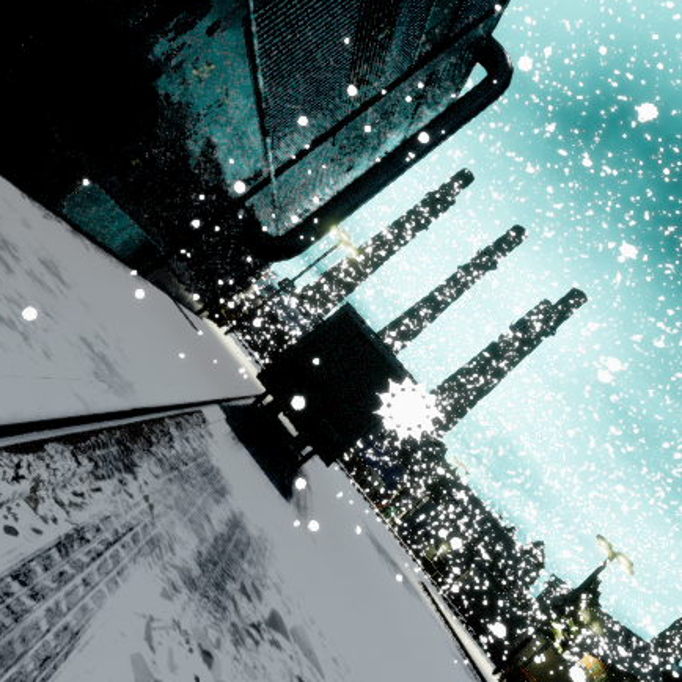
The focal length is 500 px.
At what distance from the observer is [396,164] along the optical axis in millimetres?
18363

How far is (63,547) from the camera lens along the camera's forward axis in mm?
3219

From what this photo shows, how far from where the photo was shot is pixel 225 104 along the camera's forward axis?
402 inches

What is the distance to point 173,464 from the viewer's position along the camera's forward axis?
247 inches

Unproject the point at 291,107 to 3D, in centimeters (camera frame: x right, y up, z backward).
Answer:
(-129, 606, -1240)

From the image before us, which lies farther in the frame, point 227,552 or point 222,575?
point 227,552

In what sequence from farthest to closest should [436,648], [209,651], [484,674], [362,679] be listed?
1. [484,674]
2. [436,648]
3. [362,679]
4. [209,651]

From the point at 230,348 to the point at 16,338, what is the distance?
23.3 m

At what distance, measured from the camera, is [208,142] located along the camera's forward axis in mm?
11015

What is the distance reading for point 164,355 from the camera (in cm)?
897

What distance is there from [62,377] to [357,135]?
51.9 ft

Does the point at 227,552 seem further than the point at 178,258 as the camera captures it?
No

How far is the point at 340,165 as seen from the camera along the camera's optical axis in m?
19.2

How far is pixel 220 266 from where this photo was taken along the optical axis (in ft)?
63.4

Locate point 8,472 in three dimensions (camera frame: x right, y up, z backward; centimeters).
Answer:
(-205, -79, -304)

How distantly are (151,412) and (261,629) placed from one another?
9.28ft

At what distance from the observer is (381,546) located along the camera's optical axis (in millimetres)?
27584

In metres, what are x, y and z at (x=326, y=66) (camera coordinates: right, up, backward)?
(-0.38, 6.82, -11.87)

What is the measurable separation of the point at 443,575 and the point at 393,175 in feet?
154

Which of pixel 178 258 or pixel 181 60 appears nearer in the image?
pixel 181 60

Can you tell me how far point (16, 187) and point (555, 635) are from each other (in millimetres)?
65395

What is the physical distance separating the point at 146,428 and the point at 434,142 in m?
16.4

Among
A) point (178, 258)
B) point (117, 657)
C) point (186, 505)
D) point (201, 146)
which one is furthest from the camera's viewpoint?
point (178, 258)
